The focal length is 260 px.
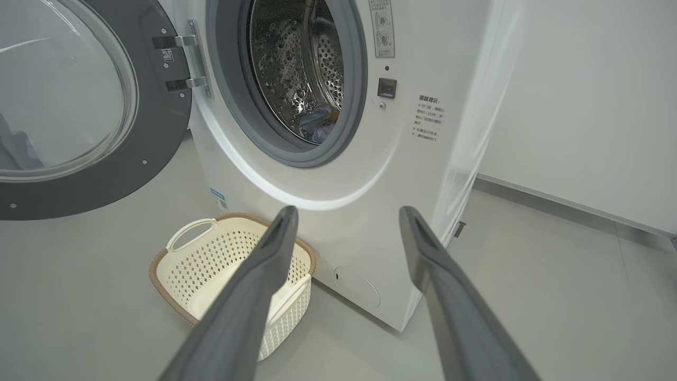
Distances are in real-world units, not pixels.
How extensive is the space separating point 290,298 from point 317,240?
125 millimetres

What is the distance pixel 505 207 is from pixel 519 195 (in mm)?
128

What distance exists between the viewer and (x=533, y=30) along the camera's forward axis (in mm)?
659

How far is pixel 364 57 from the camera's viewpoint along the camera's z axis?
0.31m

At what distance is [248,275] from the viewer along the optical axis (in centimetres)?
7.6

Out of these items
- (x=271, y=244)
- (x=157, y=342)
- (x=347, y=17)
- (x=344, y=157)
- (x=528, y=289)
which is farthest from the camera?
(x=528, y=289)

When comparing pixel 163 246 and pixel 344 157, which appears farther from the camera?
pixel 163 246

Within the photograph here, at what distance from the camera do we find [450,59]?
0.806ft

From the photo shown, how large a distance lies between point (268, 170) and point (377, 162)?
25.9cm

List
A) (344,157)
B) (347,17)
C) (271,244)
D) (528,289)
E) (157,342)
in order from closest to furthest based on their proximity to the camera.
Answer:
(271,244) < (347,17) < (344,157) < (157,342) < (528,289)

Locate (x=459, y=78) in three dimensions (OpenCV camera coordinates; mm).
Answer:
(119, -129, 249)

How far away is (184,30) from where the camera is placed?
18.68 inches

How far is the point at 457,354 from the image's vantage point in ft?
0.20

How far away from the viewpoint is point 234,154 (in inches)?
22.36

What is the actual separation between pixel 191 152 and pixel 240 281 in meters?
1.36

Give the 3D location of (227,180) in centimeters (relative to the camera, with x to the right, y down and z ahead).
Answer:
(-26.8, -7.1, 62.3)

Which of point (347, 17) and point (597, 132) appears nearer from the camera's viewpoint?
point (347, 17)

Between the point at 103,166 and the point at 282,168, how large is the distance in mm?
318

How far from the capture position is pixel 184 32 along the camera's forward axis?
0.47 metres

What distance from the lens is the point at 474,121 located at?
0.34 meters

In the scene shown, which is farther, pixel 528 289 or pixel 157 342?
pixel 528 289

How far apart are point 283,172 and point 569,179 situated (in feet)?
2.84

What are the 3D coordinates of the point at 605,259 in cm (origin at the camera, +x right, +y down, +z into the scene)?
(78.5, 14.7, 72.1)
